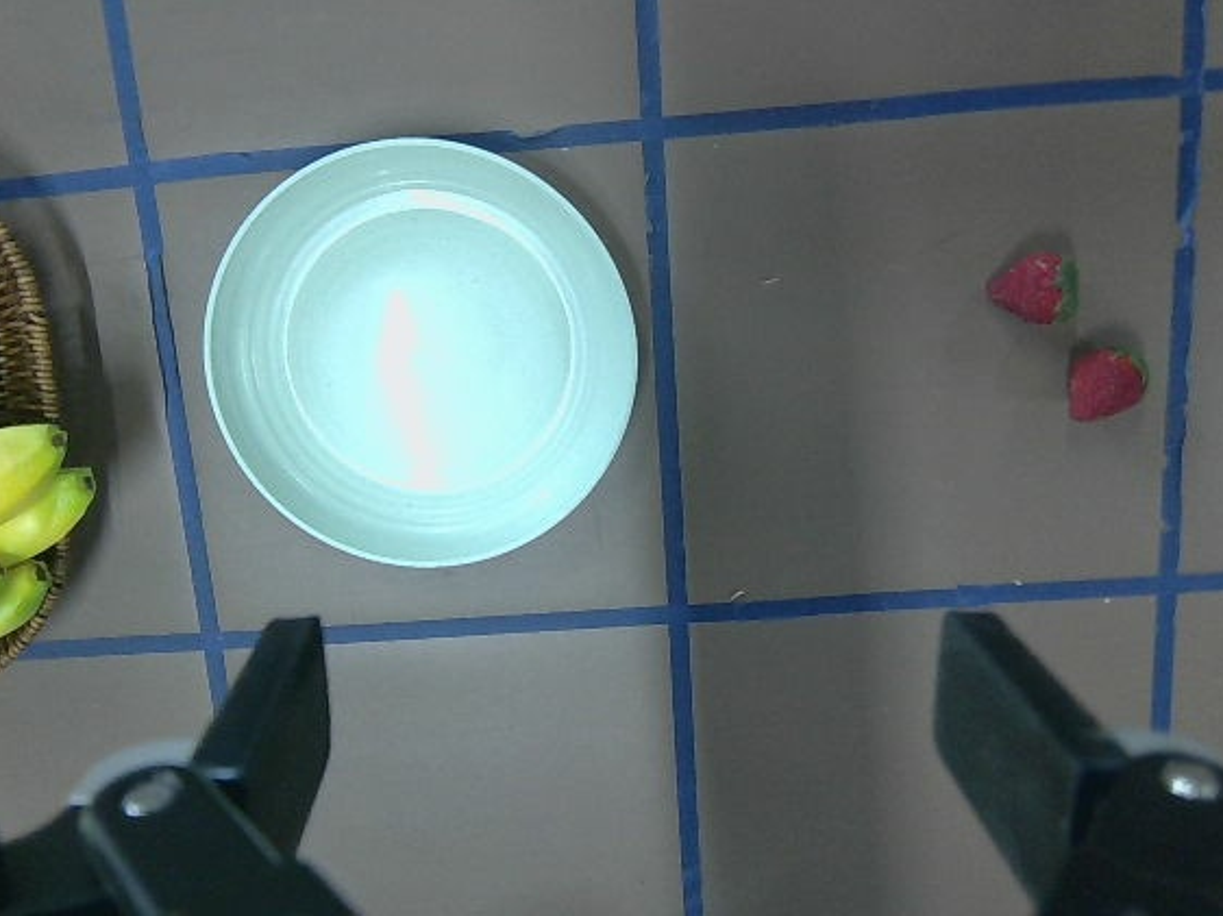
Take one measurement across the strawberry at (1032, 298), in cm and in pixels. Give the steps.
Physical size ≈ 3.1 cm
Edges: (1032, 253), (1032, 323)
Size in pixels = 323 - 253 = 70 px
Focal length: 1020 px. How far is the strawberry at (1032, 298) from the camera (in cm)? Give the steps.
Distance from the camera = focal length × physical size / size in pixels = 1020 × 3.1 / 70 = 45.2 cm
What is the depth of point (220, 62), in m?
0.46
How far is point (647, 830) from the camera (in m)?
0.53
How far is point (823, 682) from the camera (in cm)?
51.1
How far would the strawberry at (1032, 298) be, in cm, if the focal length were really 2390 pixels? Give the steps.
Distance from the camera = focal length × physical size / size in pixels = 2390 × 3.1 / 70 = 105.8 cm
